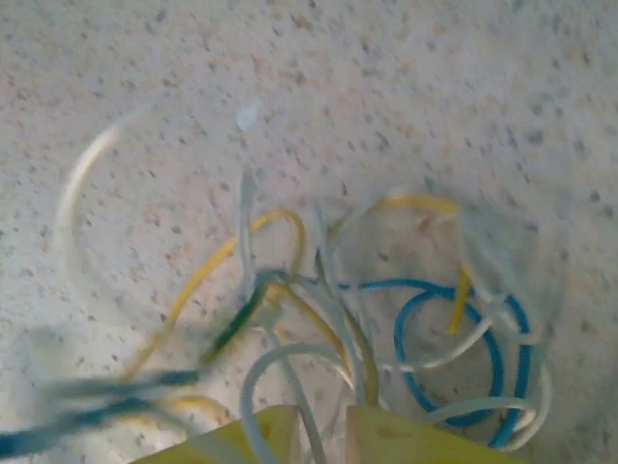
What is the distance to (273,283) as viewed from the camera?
0.457ft

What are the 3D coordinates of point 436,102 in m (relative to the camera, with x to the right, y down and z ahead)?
(0.032, -0.033, 0.131)

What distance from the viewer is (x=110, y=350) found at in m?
0.160

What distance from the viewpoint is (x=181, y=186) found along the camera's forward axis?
0.164 m

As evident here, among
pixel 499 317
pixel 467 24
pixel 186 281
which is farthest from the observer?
pixel 186 281

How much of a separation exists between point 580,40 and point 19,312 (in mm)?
193

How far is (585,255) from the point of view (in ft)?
0.350

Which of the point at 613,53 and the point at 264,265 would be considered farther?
the point at 264,265

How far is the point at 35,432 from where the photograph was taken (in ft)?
0.547

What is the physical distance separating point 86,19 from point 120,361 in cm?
14.0

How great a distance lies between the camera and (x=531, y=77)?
0.398ft

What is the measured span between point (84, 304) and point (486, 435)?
0.425 feet

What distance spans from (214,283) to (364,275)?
1.80 inches

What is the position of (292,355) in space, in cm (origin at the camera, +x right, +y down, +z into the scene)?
(-0.4, 3.1, 13.0)

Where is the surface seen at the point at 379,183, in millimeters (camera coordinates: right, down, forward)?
(18, -12, 132)

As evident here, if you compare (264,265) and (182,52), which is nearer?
(264,265)

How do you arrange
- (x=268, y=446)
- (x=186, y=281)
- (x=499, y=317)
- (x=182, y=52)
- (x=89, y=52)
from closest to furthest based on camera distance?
(x=268, y=446), (x=499, y=317), (x=186, y=281), (x=182, y=52), (x=89, y=52)

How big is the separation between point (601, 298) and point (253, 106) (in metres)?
0.107

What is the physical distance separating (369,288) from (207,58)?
98 mm

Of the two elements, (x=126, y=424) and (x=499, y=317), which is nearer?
(x=499, y=317)

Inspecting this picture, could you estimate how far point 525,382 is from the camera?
10.6 cm

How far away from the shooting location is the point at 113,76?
0.636 feet

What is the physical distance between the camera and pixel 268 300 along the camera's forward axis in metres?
0.139
